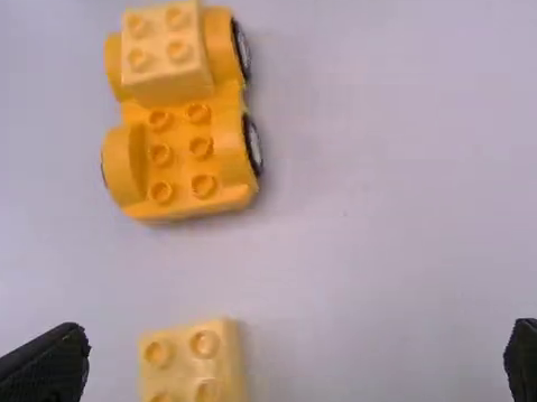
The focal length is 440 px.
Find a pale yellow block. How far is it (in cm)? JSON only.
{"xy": [165, 62], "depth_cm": 17.2}
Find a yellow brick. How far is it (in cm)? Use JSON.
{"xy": [195, 396], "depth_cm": 14.7}
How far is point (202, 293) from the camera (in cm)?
18.0
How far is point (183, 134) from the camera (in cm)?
18.1
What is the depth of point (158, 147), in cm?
17.8
